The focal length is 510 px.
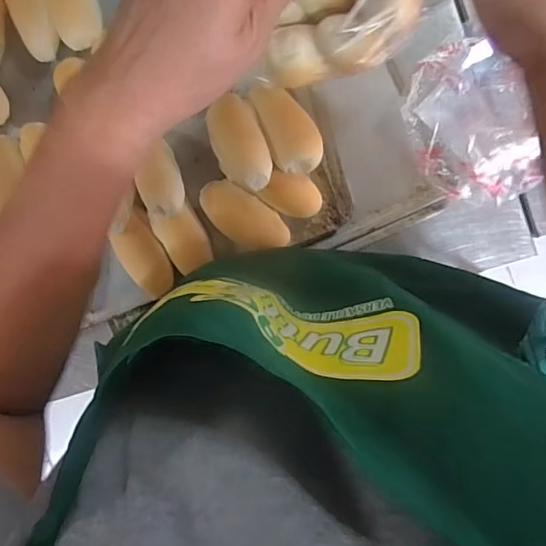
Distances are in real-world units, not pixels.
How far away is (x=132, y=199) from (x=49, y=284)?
7.18 inches

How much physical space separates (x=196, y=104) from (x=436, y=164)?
0.925 feet

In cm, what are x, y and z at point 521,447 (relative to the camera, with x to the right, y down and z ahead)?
(8.4, 5.9, 19.4)

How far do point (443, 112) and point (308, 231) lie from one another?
0.151 metres

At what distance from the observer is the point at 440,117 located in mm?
450

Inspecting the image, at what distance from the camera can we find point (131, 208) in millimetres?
420

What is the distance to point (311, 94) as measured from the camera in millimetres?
446

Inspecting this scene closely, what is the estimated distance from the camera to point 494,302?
0.318m

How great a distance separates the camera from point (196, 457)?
196mm

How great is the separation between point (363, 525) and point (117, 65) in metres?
0.203

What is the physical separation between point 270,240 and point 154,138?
0.218 metres

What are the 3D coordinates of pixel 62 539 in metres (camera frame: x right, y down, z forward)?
(-0.075, 0.093, 0.177)

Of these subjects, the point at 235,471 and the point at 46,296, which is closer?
the point at 235,471

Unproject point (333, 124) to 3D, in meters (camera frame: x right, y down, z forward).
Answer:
(0.049, -0.131, 0.448)

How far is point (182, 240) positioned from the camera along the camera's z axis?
0.437 metres

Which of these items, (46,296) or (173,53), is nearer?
(173,53)

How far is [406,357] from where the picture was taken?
0.764 feet

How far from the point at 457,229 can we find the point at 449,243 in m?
0.015

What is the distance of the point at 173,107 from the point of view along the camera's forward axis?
0.725 ft

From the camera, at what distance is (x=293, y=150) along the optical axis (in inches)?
15.96
